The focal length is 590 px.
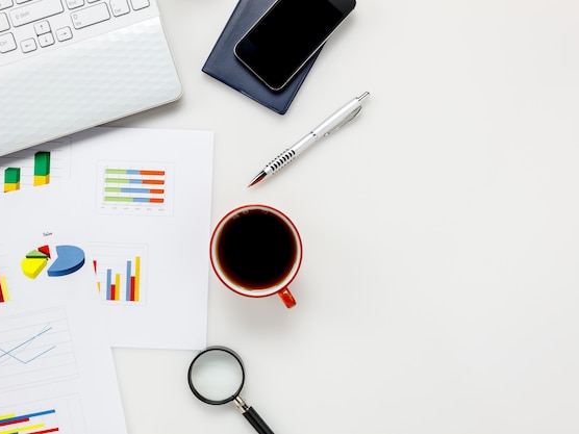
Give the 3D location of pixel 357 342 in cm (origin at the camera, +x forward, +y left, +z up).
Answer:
(75, -9, -16)

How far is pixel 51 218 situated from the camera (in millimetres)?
738

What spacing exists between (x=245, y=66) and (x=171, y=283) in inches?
11.4

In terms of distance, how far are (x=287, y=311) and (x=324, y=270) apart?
0.23 feet

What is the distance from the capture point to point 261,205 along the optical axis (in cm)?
67

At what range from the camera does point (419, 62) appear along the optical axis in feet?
2.47

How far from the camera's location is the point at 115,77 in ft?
2.30

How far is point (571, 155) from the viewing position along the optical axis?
77 cm

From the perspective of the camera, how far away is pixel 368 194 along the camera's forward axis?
753 millimetres

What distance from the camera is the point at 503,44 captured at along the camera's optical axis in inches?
29.7

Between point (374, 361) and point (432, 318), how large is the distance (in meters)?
0.09

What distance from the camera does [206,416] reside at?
0.75 metres

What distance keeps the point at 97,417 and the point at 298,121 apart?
0.45m

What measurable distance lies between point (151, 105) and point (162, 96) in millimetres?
18

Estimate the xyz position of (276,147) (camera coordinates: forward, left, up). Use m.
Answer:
(0.75, 0.02, 0.09)

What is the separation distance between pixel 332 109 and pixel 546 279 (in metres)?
0.36

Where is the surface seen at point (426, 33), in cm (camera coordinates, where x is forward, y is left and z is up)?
(75, -17, 23)

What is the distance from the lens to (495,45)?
2.47 ft
